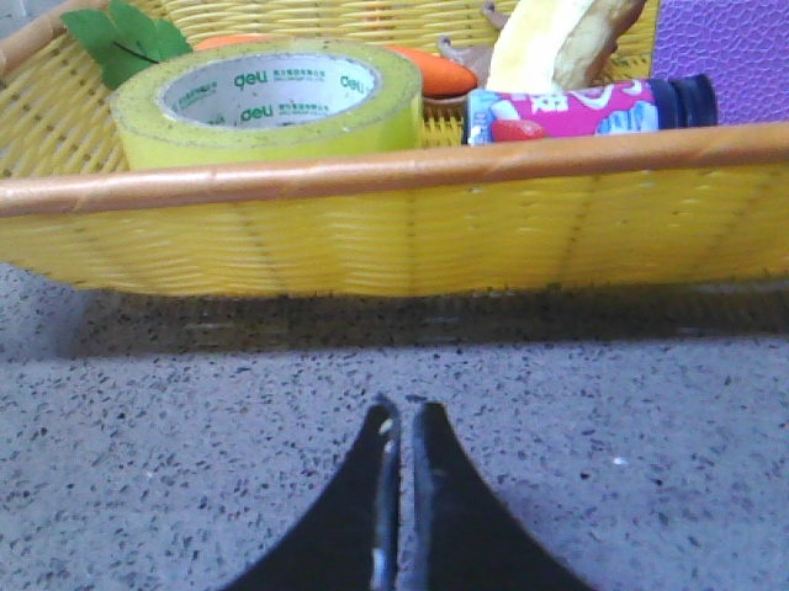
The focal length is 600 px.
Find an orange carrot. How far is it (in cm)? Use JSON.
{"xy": [448, 79], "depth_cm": 31.4}
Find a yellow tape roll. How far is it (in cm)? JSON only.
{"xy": [280, 99], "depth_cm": 26.5}
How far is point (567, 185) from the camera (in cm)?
14.2
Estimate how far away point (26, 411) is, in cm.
17.9
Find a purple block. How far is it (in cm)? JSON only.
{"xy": [732, 42], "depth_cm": 24.9}
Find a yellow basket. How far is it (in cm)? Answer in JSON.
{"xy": [683, 206], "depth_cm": 15.1}
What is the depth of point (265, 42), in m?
0.262
